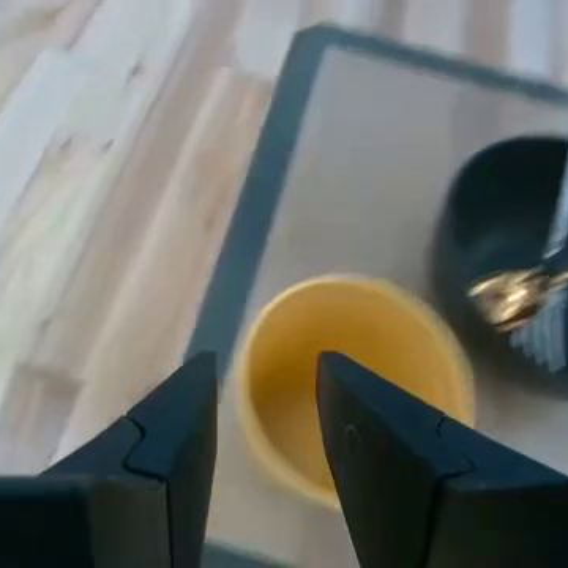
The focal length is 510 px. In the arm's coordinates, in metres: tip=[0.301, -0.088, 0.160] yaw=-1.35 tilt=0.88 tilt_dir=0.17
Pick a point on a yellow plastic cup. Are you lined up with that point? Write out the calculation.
Yellow plastic cup: pixel (349, 314)
Going straight down, the gripper lands at: (222, 499)
Offset right in the picture ≈ 0.048 m
Offset up in the picture ≈ 0.061 m
Picture right, in the arm's axes = (cos(yaw), sin(yaw)) = (cos(-1.35), sin(-1.35)) = (0.219, -0.976)
Picture up, in the arm's axes = (-sin(yaw), cos(yaw)) = (0.976, 0.219)
Move = offset right × picture right + offset up × picture up = 0.048 × (0.219, -0.976) + 0.061 × (0.976, 0.219) = (0.070, -0.033) m
Target = tip + move = (0.301, -0.088) + (0.070, -0.033) = (0.371, -0.121) m
Length of the move = √(0.070² + (-0.033)²) = 0.077 m
Lined up (within 0.02 m)? 0.077 ≥ 0.02, so no
